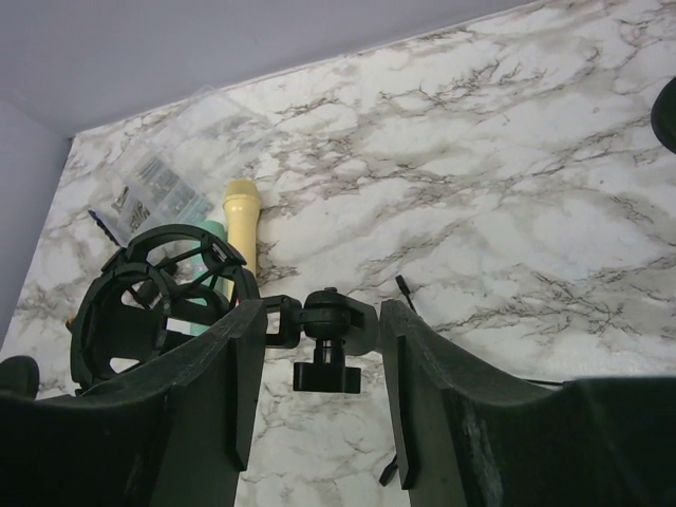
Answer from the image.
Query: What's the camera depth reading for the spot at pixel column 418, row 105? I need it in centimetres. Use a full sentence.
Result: The range from the camera to the spot at pixel column 418, row 105 is 51.7 cm.
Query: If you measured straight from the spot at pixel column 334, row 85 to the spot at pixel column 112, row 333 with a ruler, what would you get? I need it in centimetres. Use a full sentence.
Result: A straight line from the spot at pixel column 334, row 85 to the spot at pixel column 112, row 333 would be 49.9 cm long.
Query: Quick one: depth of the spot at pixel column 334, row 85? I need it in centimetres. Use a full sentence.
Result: The spot at pixel column 334, row 85 lies at roughly 58.8 cm from the camera.
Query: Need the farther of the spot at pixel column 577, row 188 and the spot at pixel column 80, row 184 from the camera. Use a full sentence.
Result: Between the spot at pixel column 577, row 188 and the spot at pixel column 80, row 184, the object deeper in the scene is the spot at pixel column 80, row 184.
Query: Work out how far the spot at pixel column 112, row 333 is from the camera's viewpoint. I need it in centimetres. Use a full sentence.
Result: The camera's distance to the spot at pixel column 112, row 333 comes out to 18.3 cm.
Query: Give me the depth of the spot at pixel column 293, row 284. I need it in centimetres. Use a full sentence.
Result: The range from the camera to the spot at pixel column 293, row 284 is 49.7 cm.
